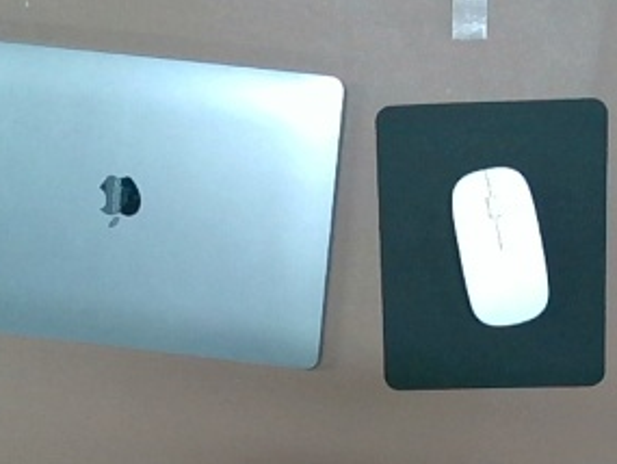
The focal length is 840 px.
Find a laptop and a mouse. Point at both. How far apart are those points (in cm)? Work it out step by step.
Laptop: at (117, 200), depth ≈ 60.5 cm
Mouse: at (492, 200), depth ≈ 59.7 cm
Gap in the image plane ≈ 26.9 cm
Depth gap = 60.5 − 59.7 = 0.8 cm
Distance = √(gap in the image plane² + depth gap²) = √(26.9² + 0.8²) = 26.9 cm
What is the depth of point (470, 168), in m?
0.601
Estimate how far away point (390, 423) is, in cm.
63.7
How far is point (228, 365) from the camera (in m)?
0.634
